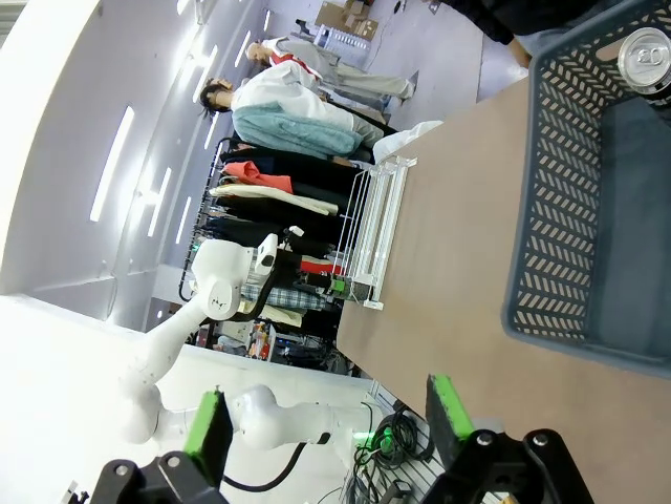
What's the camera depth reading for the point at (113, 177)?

about 3.20 m

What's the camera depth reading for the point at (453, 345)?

about 0.58 m

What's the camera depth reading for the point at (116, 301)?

about 3.90 m

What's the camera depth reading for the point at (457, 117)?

about 0.73 m

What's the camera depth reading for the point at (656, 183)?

about 0.29 m

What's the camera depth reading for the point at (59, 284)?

about 2.62 m

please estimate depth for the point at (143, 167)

about 3.72 m

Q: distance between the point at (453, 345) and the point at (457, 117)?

about 0.47 m

